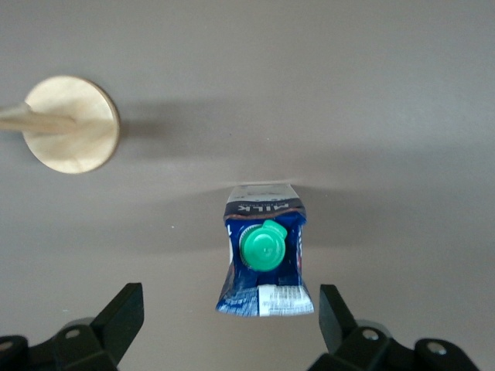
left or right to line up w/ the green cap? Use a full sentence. Relative to the gripper, the green cap is on the right.
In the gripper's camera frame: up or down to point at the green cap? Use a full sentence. Per the wrist feed, pointing the jaws at the green cap needs a move up.
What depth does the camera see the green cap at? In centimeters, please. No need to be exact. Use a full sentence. Seen from the camera, the green cap lies at a depth of 20 cm.
